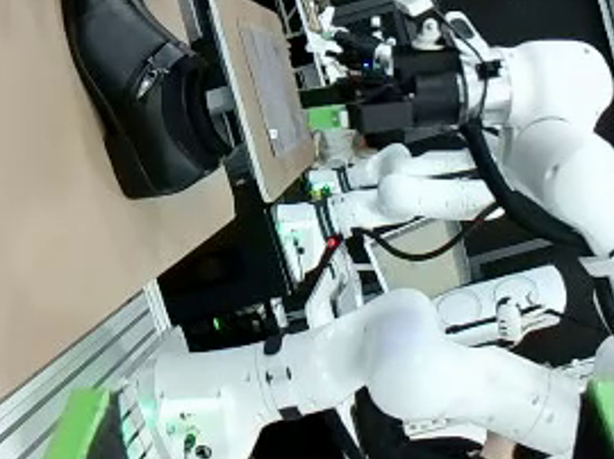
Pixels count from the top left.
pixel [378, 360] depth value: 1.0 metres.
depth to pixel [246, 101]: 2.2 metres.
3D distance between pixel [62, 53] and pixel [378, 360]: 0.5 metres.
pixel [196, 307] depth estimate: 2.3 metres.
